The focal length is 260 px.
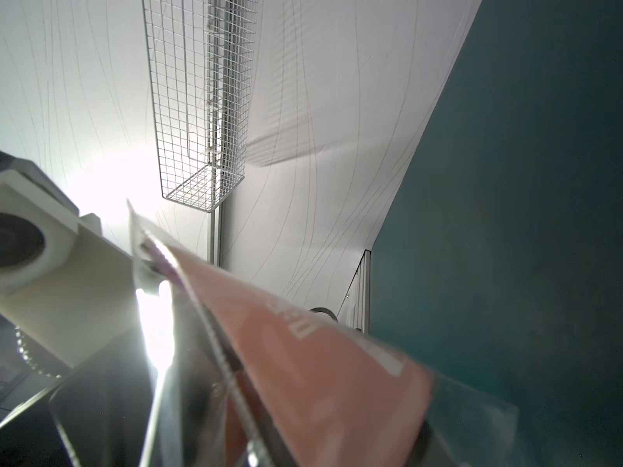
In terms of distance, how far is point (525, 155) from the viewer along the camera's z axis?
0.592 feet

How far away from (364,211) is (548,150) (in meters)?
0.405

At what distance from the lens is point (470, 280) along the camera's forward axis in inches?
8.11

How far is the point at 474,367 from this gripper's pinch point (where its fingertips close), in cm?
13.6

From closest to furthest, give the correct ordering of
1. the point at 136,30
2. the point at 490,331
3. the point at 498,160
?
the point at 490,331, the point at 498,160, the point at 136,30

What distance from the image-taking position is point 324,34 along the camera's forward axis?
41.7 centimetres

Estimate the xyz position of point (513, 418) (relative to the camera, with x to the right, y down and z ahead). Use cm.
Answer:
(11.3, 9.6, 13.7)

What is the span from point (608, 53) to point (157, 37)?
58.0 cm

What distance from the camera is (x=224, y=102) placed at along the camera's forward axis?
1.626 ft

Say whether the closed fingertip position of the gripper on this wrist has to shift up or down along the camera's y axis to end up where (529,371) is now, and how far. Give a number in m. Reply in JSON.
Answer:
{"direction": "down", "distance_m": 0.020}

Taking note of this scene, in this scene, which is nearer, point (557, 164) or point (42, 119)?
point (557, 164)

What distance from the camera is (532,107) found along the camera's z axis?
0.612 feet

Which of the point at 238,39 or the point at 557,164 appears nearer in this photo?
the point at 557,164

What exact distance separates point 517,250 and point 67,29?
2.469ft

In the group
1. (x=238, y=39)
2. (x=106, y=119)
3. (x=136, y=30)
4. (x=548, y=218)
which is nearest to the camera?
(x=548, y=218)

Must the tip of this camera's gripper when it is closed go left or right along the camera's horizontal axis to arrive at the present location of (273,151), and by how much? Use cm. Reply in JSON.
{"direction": "left", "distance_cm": 8.6}

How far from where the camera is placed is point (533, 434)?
0.407ft

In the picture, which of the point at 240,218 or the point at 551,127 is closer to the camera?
the point at 551,127

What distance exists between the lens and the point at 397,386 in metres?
0.063

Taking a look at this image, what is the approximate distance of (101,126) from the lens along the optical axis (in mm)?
600

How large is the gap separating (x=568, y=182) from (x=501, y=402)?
0.417 feet

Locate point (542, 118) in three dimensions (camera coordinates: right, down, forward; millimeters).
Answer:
(166, -76, 172)

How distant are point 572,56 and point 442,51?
0.274 meters

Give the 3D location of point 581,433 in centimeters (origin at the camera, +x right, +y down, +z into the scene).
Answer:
(11.7, 8.1, 10.4)

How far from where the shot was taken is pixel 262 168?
22.27 inches

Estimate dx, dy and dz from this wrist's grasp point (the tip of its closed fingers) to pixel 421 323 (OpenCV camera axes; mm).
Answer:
(105, 39, 175)

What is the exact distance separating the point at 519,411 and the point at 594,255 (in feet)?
0.283
